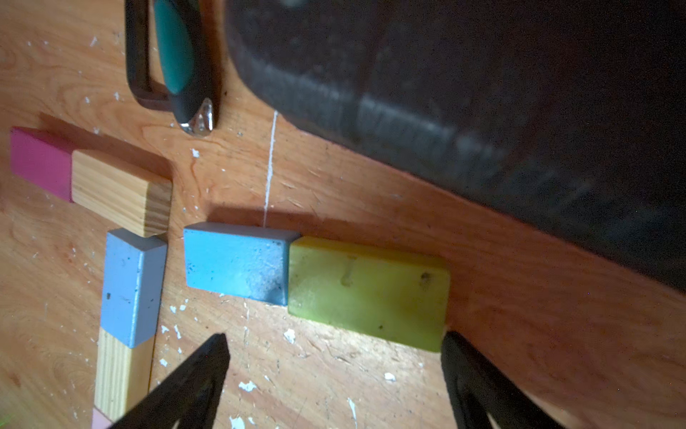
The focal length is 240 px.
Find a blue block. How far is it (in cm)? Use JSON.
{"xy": [134, 255], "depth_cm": 13.1}
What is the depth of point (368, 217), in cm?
10.4
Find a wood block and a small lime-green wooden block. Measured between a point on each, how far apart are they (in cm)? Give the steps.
Wood block: at (127, 194), depth ≈ 12.7 cm
Small lime-green wooden block: at (372, 291), depth ≈ 9.2 cm
Difference across the image ≈ 13.0 cm
Depth difference = 12.7 − 9.2 = 3.5 cm
Straight-line distance = √(difference across the image² + depth difference²) = √(13.0² + 3.5²) = 13.5 cm
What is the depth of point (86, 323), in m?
0.18
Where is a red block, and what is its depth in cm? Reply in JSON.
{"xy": [51, 154], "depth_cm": 14.2}
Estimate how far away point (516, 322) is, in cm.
9.1
